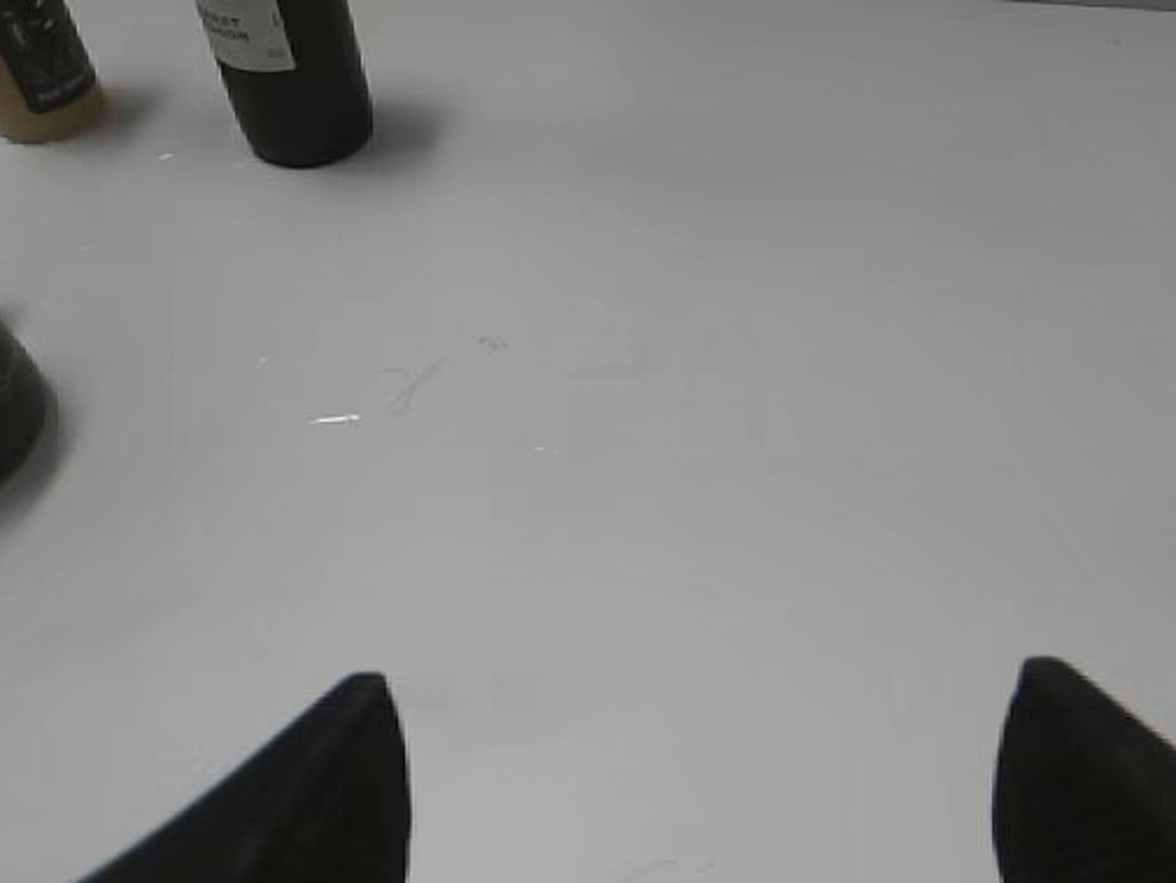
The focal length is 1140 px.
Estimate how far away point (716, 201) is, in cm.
50.7
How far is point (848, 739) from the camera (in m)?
0.345
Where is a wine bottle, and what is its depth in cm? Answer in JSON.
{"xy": [285, 80], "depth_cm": 48.6}
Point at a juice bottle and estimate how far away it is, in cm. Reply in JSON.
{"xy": [29, 71], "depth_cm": 50.6}
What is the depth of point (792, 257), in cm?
48.4
